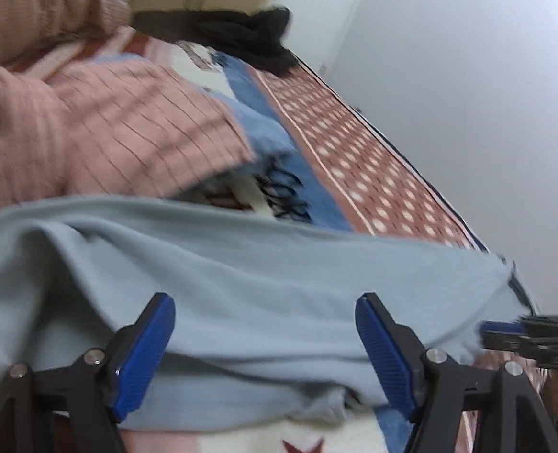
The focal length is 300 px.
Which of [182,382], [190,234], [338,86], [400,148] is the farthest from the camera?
[338,86]

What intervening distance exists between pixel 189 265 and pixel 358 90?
102.49 inches

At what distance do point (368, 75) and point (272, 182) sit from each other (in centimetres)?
236.0

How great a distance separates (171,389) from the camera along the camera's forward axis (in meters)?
0.156

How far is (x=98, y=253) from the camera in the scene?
161mm

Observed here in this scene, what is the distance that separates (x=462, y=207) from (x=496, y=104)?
69.2cm

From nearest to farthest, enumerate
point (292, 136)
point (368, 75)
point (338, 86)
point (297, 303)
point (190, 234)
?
1. point (190, 234)
2. point (297, 303)
3. point (292, 136)
4. point (368, 75)
5. point (338, 86)

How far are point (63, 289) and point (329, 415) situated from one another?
0.194 metres

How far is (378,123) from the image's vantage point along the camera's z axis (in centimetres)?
218.4

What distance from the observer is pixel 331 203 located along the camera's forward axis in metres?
0.388

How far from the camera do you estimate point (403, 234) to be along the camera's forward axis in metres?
0.391

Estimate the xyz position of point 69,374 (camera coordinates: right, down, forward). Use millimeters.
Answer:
(-58, 43, 59)

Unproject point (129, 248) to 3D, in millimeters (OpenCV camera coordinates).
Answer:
(-100, 15, 179)

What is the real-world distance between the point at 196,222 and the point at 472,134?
186.9 centimetres

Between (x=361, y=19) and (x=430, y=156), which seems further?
(x=361, y=19)

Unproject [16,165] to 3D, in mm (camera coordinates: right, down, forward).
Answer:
(-167, -38, 128)

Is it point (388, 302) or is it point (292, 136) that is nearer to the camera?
point (388, 302)

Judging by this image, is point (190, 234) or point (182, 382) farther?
point (190, 234)

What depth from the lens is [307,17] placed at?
7.177 feet

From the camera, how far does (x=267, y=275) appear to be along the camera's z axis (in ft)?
0.802

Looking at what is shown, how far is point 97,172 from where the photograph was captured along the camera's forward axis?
0.550 ft

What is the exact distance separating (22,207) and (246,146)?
7.52 inches

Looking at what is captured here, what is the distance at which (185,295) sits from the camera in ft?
0.646
